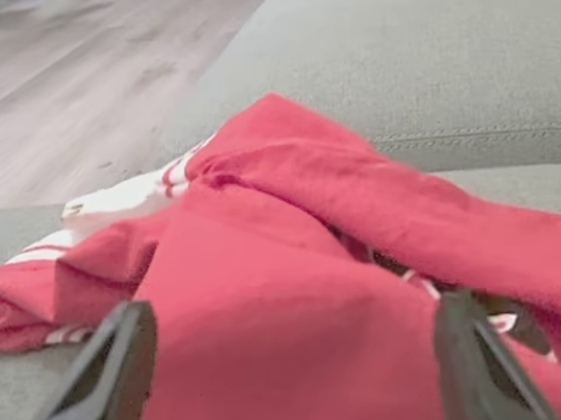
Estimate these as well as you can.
How far does pixel column 114, row 77 lie from the point of view of this shot? A rough figure will do.
Answer: I'd estimate 82 inches.
which is nearer, pixel column 408, row 84 or pixel column 265, row 245
Answer: Pixel column 265, row 245.
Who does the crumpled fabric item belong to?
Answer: The photo can't tell me who owns it.
Pixel column 300, row 181 — depth? A rough figure will do.
Answer: It's about 11 inches away.
Give me the depth of the garment at pixel column 340, row 360. A rough figure will do.
Answer: About 7 inches from the camera.
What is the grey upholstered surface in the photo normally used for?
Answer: Sitting or lounging on
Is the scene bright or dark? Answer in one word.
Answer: Bright
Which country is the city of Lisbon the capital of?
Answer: Portugal
